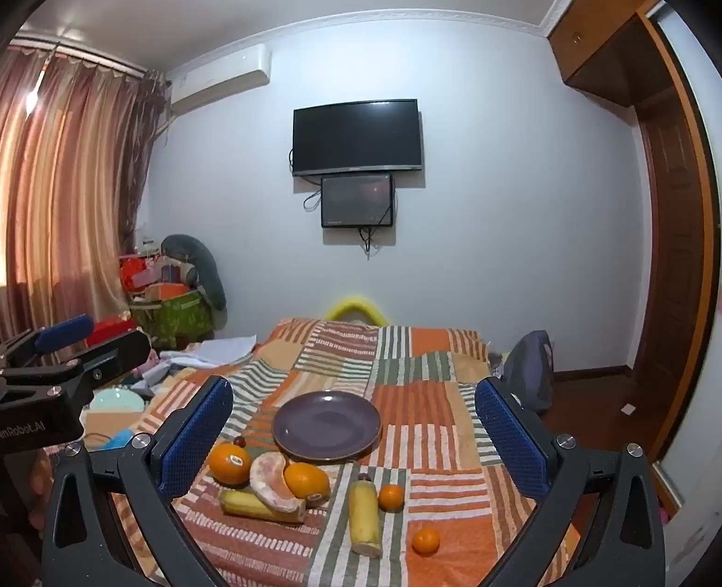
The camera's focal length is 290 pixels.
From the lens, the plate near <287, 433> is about forty-five centimetres away.
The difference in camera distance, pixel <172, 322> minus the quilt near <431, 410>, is ninety centimetres.
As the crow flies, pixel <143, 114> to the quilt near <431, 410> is two hundred sixty-five centimetres.
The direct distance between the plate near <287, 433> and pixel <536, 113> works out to two hundred centimetres.
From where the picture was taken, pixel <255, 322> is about one hundred eighty centimetres away.
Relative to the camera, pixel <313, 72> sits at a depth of one hundred forty-three centimetres.
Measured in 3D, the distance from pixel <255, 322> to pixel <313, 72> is one hundred seventy-one centimetres.
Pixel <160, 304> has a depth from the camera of one hundred thirty-seven centimetres.
